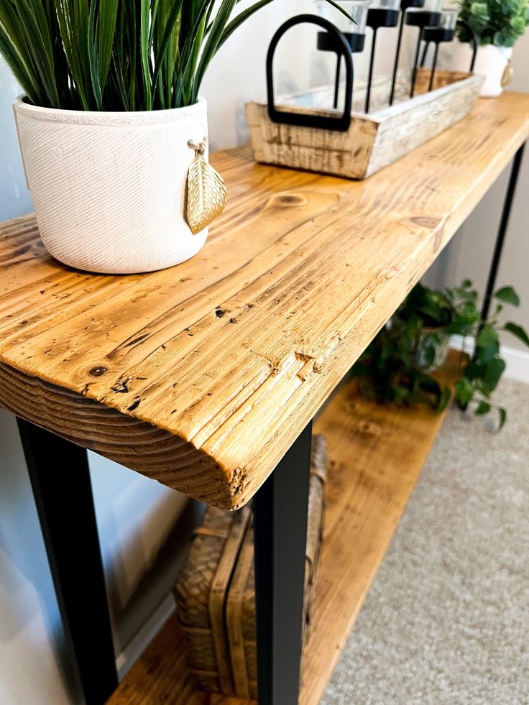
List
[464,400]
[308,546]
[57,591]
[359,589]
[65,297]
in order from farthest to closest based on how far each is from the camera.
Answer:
1. [464,400]
2. [359,589]
3. [308,546]
4. [57,591]
5. [65,297]

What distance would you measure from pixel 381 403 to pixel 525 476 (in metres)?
0.43

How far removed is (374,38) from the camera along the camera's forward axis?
84 cm

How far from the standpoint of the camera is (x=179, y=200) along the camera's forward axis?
426 mm

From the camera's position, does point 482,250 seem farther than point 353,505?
Yes

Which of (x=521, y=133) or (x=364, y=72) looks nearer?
(x=521, y=133)

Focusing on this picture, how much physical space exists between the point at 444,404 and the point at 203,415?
4.53 feet

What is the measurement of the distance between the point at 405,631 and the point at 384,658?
7 cm

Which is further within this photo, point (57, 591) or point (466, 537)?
point (466, 537)

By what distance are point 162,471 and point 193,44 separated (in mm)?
313

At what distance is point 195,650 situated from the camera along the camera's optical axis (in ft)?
2.72

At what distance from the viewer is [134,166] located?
1.29 feet

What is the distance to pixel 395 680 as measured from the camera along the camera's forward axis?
102 centimetres

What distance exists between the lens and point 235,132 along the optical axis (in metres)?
0.87

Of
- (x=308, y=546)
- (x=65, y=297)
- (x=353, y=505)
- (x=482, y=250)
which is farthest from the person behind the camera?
(x=482, y=250)

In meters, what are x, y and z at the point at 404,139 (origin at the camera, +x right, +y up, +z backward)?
(0.19, 0.29, -0.76)

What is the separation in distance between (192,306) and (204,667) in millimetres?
675

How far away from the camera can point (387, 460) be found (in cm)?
144

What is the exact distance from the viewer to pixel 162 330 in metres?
0.37

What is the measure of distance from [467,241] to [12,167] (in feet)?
5.36

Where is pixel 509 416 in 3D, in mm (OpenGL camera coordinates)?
(765, -199, -1745)

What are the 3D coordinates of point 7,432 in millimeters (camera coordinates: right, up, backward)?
(-288, -89, -628)

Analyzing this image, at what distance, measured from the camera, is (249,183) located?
0.67m
